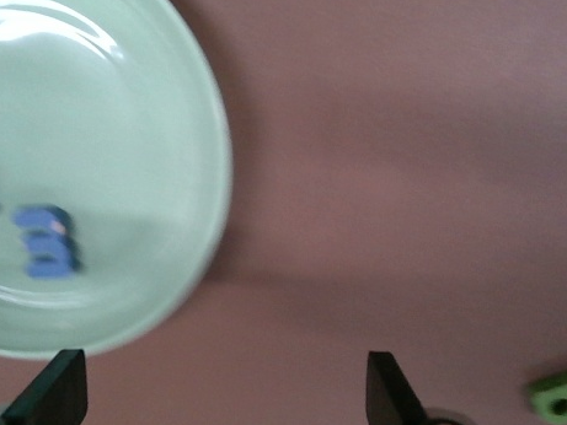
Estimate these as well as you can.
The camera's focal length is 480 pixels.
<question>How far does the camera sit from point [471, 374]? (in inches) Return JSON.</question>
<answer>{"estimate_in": 10.3}</answer>
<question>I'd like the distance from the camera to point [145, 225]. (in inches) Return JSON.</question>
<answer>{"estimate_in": 9.0}</answer>
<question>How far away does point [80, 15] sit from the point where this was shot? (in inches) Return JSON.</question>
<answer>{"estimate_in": 7.8}</answer>
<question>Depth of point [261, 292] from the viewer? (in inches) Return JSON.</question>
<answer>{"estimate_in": 9.7}</answer>
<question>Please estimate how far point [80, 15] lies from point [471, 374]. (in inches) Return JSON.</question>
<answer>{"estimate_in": 10.3}</answer>
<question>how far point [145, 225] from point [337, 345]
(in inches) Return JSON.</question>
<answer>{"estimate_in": 4.6}</answer>
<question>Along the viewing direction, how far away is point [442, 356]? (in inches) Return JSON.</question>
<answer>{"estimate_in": 10.1}</answer>
